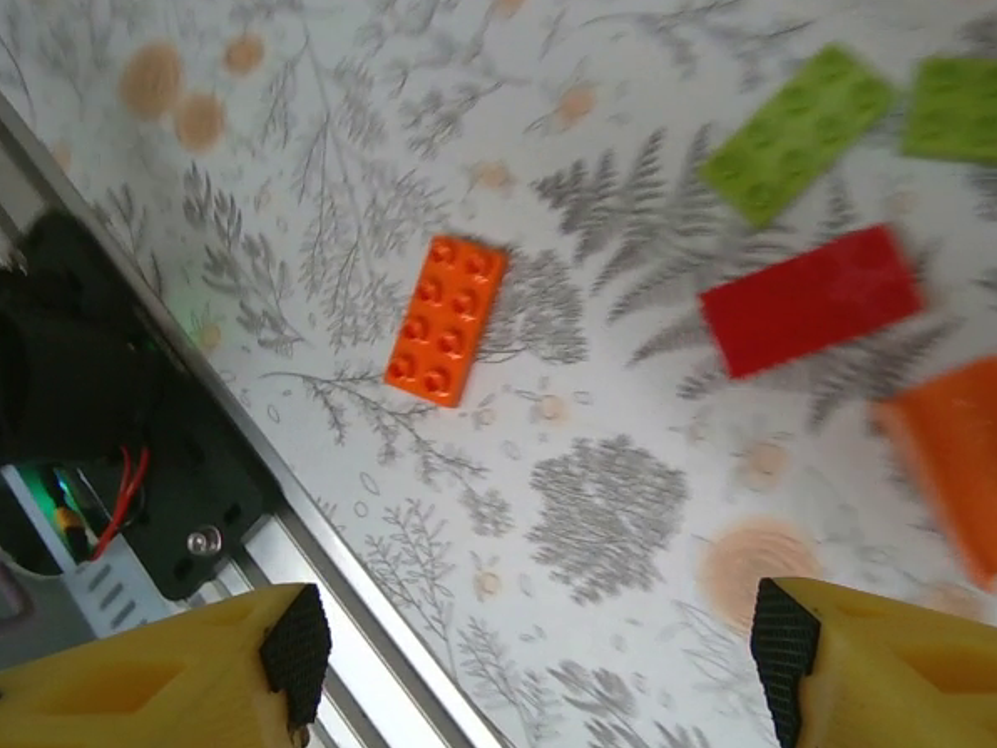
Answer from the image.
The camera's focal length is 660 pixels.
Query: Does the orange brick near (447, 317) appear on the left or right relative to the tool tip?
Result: Left
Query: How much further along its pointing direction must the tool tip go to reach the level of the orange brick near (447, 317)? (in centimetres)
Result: 17.0 cm
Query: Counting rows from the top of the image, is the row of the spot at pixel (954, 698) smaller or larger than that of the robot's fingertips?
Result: Larger
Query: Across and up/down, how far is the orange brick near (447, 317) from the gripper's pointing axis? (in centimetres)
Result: 3.3 cm to the left / 2.0 cm down
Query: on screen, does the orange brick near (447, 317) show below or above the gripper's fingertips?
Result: Above
